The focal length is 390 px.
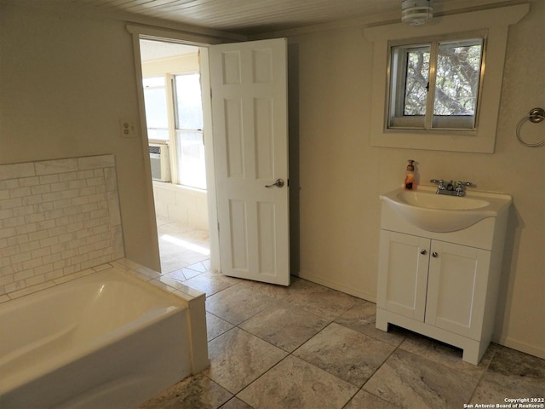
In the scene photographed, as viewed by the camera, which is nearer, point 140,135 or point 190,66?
point 140,135

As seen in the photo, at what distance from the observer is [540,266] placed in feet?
7.39

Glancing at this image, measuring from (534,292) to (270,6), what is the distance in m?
2.32

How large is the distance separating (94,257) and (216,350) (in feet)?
3.38

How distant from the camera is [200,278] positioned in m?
3.48

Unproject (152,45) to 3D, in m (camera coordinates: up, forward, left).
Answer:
(1.58, 3.86, 1.19)

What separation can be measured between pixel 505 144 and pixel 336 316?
1.56m

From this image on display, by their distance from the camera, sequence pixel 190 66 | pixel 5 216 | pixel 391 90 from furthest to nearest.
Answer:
pixel 190 66, pixel 391 90, pixel 5 216

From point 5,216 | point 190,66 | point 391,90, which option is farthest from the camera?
point 190,66

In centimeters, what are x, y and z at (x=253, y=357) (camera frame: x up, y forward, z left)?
(-92, 235, 12)

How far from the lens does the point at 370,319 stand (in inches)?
109

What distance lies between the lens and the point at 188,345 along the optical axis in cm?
217

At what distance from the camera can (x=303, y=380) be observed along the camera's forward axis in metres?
2.15

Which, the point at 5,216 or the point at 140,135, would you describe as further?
the point at 140,135

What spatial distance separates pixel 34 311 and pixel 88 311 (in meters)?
0.29

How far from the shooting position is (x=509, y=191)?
2.28 metres

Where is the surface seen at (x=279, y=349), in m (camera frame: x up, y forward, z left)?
(-0.91, 2.42, -0.05)

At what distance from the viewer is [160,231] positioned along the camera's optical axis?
488cm

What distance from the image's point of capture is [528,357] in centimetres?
233

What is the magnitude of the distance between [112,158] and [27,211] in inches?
23.5

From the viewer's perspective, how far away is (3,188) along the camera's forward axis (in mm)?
2150

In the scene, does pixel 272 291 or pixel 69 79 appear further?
pixel 272 291

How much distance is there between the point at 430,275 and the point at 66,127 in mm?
2355
